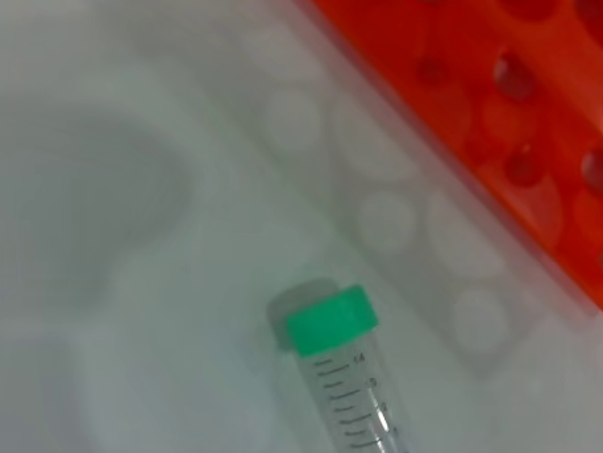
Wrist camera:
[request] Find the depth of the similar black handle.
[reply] No similar black handle in view, so I can't say.
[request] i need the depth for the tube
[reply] about 7.6 inches
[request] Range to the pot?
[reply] I'd need a view that shows the pot, and this one doesn't.
